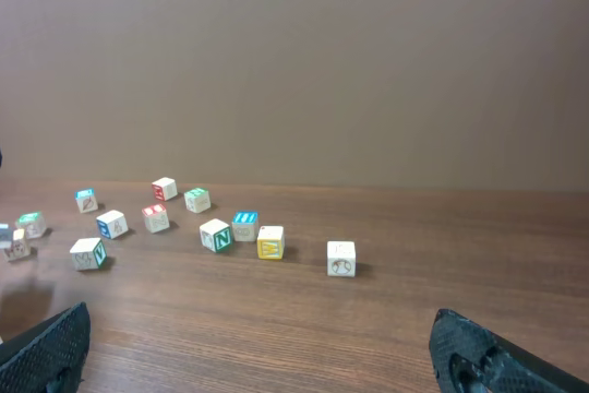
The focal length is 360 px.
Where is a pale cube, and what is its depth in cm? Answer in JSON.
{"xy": [340, 249], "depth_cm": 39.8}
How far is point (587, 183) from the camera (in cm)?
53.1
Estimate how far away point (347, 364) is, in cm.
29.7
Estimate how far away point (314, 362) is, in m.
0.30
